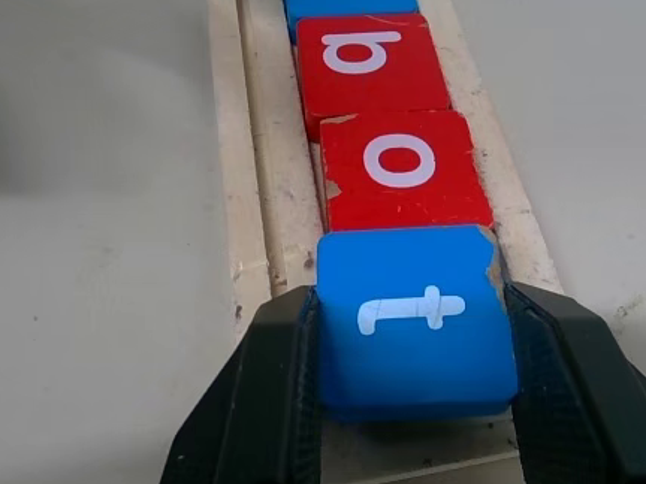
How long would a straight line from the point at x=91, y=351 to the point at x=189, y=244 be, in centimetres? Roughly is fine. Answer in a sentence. Measured in 3D, the distance from the point at x=91, y=351 to the point at x=189, y=244 is 3 cm.
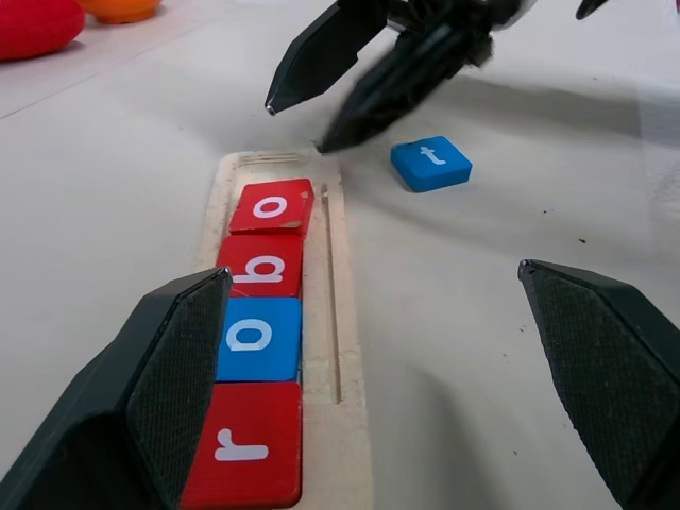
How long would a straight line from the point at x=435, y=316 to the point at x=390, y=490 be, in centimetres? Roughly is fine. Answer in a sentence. Measured in 3D, the distance from the point at x=435, y=316 to the point at x=390, y=490 is 6 cm.
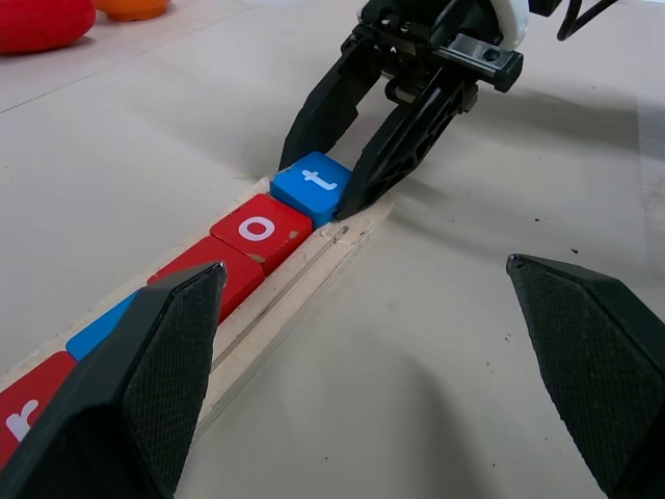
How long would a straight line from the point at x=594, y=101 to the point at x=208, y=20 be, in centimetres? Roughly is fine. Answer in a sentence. Measured in 3D, the distance from the point at x=594, y=101 to the point at x=208, y=20 is 35 cm.
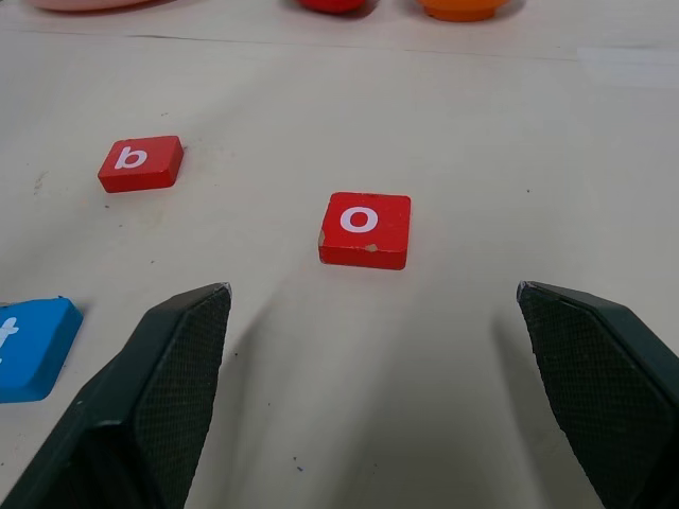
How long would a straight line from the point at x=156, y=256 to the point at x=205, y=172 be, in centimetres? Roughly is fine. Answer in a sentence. Measured in 3D, the distance from the point at x=156, y=256 to the point at x=205, y=172 is 5 cm.
